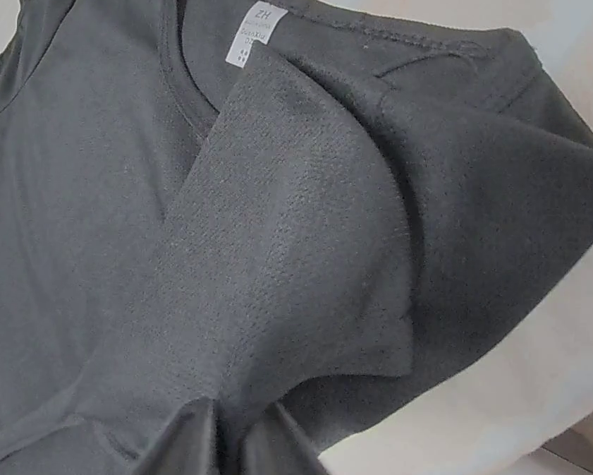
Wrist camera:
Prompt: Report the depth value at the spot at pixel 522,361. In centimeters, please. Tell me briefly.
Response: The depth of the spot at pixel 522,361 is 9.8 cm.

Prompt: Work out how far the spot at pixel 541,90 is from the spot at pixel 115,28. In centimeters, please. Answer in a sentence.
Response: The segment joining the spot at pixel 541,90 and the spot at pixel 115,28 has a length of 22.4 cm.

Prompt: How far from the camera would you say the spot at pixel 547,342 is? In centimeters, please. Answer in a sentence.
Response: Along the camera's viewing axis, the spot at pixel 547,342 is 9.6 cm out.

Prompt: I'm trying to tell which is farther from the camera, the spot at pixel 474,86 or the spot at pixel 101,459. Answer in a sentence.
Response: Between the spot at pixel 474,86 and the spot at pixel 101,459, the greater distance from the camera belongs to the spot at pixel 101,459.

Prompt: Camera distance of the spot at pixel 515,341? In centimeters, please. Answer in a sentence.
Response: In this image, the depth of the spot at pixel 515,341 is roughly 9.9 cm.

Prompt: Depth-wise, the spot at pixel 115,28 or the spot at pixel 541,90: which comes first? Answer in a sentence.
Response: Comparing the spot at pixel 115,28 with the spot at pixel 541,90, the nearer to the camera is the spot at pixel 541,90.

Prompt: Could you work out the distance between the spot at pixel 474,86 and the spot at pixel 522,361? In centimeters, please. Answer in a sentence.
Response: The vector from the spot at pixel 474,86 to the spot at pixel 522,361 has a length of 8.1 cm.

